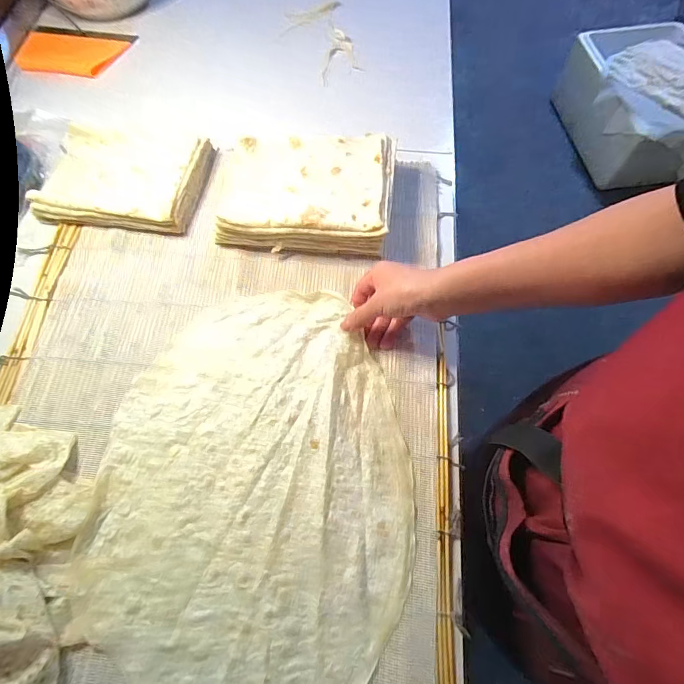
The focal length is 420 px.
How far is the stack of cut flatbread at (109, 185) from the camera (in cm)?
59.5
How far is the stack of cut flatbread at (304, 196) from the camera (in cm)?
56.7
